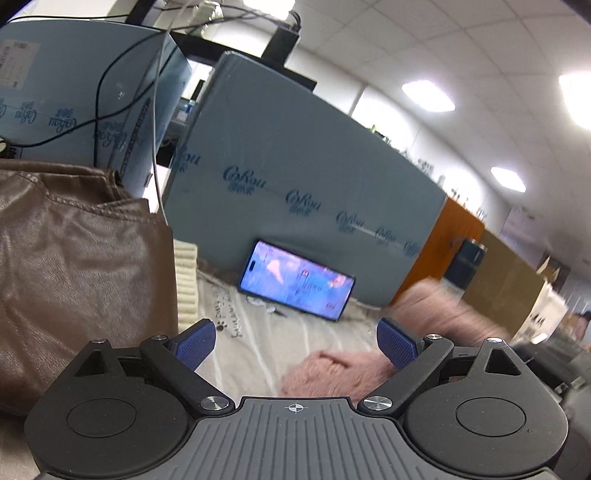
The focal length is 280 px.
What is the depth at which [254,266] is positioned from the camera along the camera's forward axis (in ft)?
1.10

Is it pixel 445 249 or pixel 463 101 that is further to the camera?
pixel 463 101

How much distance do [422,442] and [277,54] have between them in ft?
1.32

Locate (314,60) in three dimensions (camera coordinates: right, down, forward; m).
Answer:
(0.249, -2.486, 3.240)

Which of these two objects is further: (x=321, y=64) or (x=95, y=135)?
(x=321, y=64)

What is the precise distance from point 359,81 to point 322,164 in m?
3.90

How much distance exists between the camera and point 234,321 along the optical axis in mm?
257

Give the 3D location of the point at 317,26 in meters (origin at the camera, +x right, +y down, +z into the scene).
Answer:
(0.234, -2.425, 2.443)

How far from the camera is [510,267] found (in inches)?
23.15

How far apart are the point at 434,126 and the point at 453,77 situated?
5.188 ft

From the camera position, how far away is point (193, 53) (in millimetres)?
297

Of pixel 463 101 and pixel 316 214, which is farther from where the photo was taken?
pixel 463 101

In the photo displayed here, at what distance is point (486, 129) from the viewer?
8.885 ft

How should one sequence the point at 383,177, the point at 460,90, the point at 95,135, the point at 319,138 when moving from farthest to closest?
the point at 460,90, the point at 383,177, the point at 319,138, the point at 95,135

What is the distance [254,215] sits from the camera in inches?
12.93

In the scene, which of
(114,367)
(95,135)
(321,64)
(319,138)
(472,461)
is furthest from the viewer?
(321,64)

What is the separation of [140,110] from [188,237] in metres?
0.16

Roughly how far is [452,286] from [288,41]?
531 millimetres

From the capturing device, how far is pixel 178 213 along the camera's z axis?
29.1 cm

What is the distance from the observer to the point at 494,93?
6.327 ft

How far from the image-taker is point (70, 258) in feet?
0.45

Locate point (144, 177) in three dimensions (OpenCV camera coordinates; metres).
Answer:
(-0.232, -0.098, 0.374)

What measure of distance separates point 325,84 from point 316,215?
370.1 centimetres
